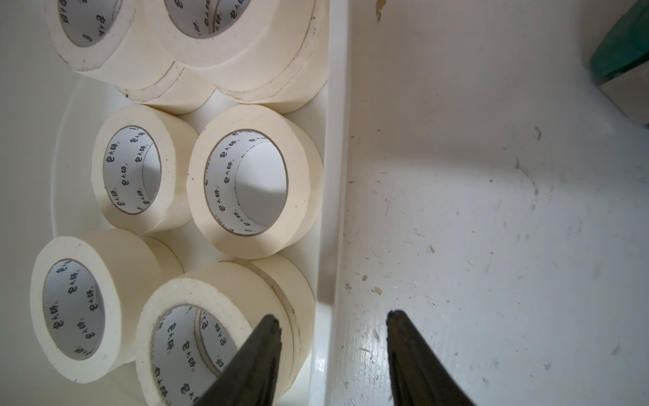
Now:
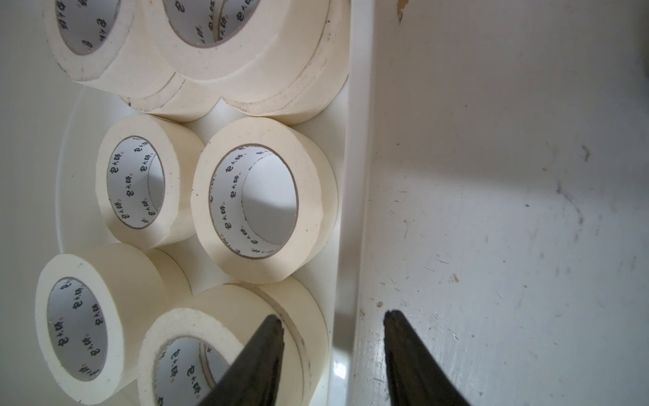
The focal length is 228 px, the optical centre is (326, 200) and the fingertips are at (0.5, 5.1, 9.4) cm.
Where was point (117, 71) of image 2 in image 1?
[118, 62]
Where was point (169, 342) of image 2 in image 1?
[166, 312]
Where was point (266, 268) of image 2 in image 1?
[258, 243]
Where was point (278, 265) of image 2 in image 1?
[269, 240]
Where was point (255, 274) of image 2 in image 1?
[248, 250]
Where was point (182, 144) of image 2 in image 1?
[177, 133]
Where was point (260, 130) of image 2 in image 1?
[252, 116]
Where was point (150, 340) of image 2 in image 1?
[148, 312]
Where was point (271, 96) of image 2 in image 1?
[263, 85]
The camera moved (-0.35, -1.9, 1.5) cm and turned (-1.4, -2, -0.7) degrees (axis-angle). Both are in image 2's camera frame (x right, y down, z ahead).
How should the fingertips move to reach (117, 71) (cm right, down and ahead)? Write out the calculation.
In image 1: (118, 62)
Lens distortion: small, but non-square pixels can throw off triangulation
Depth by eye ≈ 15.9 cm
Right of the camera ≈ -14.7 cm
Down from the camera ≈ -8.4 cm
Offset = (right, down, depth) - fingertips = (-14.7, -8.4, 15.9) - (0.5, 5.1, 9.4) = (-15.2, -13.5, 6.5) cm
Between the fingers? no
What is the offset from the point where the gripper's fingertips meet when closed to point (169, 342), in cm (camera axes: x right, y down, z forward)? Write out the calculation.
In image 1: (166, 312)
Lens distortion: small
Corrected for the turn = (166, 312) rotated by (1.4, 2, 0.7) degrees = (178, 301)
Parallax in y = 301 - 342 = -41 px
Pixels from centre = 301 - 200 = 101 px
Depth = (focal length × move down - pixels from centre × move ahead) / parallax = (228 × (-1.9) - 101 × 1.5) / (-41) = (-433.2 - 151.5) / (-41) = -584.7 / (-41) = 14.3 cm
Right of the camera ≈ -9.9 cm
Down from the camera ≈ 8.4 cm
Offset = (right, down, depth) - fingertips = (-9.9, 8.4, 14.3) - (0.5, 5.1, 9.4) = (-10.4, 3.3, 4.9) cm
Between the fingers? no
